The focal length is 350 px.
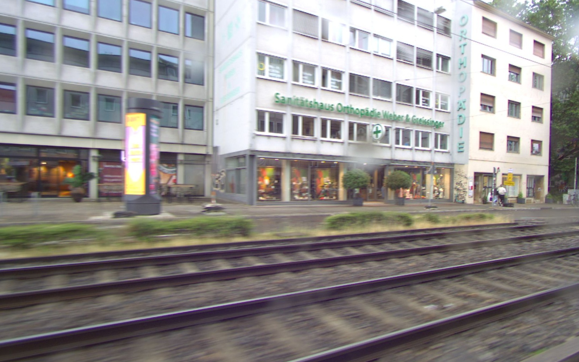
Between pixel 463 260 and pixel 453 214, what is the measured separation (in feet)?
21.2

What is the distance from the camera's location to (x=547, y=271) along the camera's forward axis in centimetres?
636

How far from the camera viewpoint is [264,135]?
21489 millimetres

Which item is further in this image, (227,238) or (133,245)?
(227,238)

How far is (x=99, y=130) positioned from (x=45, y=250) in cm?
1921

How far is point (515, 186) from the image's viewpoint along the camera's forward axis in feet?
110

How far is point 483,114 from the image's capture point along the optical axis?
30.2 metres

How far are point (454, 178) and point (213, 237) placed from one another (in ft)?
89.3

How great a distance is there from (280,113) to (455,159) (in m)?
16.0

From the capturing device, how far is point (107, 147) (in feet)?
79.0

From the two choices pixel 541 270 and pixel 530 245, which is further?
pixel 530 245

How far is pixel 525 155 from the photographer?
34.0 metres

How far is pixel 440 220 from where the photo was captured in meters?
12.2

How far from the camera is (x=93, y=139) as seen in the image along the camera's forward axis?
76.4 ft

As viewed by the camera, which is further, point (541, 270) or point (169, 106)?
point (169, 106)

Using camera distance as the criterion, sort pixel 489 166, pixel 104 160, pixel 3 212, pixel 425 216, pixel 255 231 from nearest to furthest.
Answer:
pixel 255 231 → pixel 425 216 → pixel 3 212 → pixel 104 160 → pixel 489 166

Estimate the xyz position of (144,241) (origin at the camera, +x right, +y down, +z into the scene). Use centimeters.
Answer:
(-311, 124, 749)

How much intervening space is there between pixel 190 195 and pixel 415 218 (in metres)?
18.1

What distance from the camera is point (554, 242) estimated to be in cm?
919

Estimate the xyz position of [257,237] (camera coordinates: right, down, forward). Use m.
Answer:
(-0.80, 1.35, 8.57)

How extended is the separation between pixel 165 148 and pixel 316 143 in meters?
11.1

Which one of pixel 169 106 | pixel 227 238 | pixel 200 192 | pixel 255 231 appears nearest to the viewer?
pixel 227 238

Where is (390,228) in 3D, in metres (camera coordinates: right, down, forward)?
(3.09, 1.39, 10.47)
